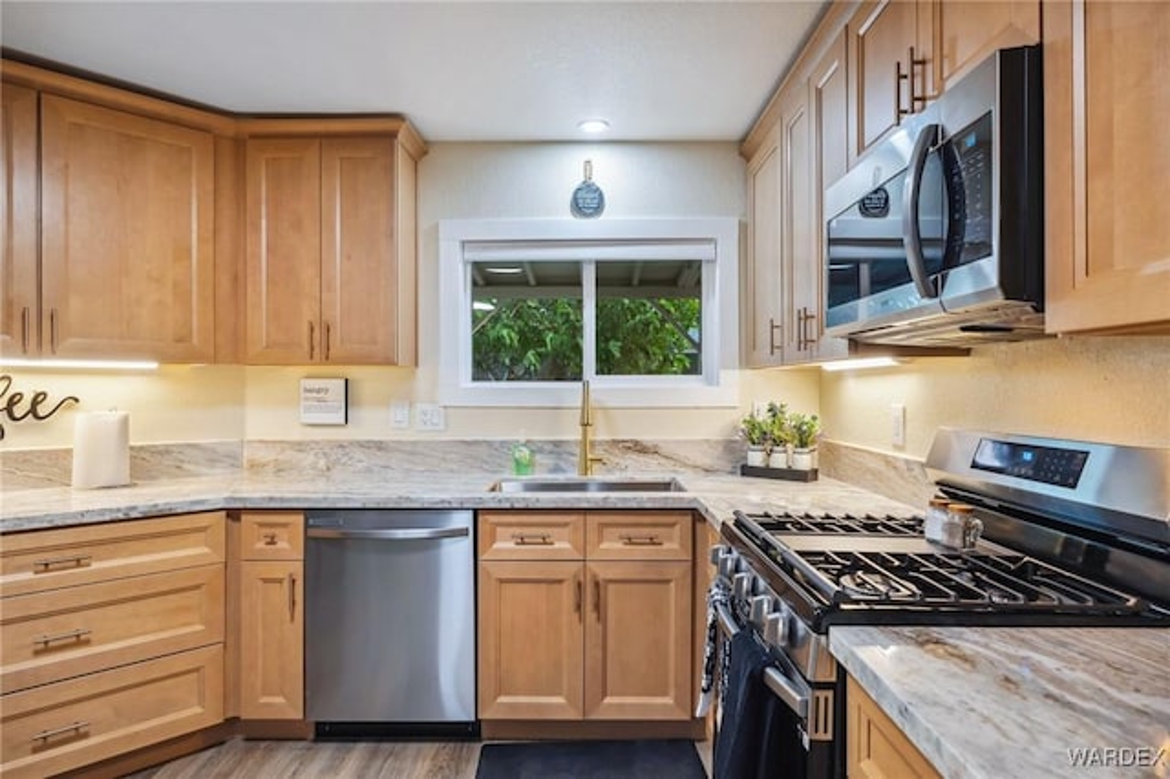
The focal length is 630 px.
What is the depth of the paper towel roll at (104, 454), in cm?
231.6
